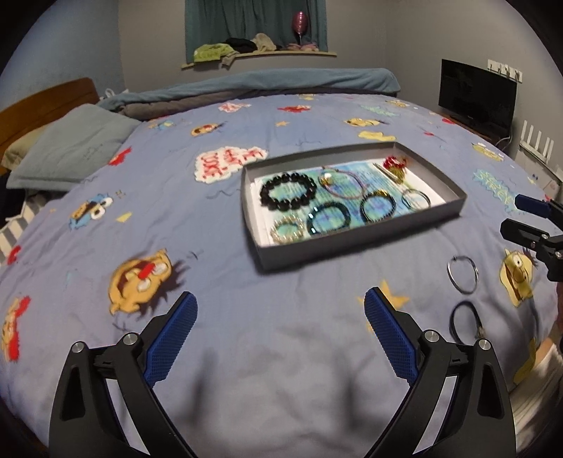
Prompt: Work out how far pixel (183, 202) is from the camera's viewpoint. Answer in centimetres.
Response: 31.3 centimetres

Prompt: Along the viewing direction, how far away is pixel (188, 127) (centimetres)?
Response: 65.5 centimetres

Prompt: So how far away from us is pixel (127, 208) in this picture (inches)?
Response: 12.3 inches

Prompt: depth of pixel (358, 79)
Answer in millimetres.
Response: 977 millimetres

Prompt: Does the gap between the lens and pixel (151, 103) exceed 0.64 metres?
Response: Yep

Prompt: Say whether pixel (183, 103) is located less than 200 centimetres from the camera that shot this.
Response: Yep

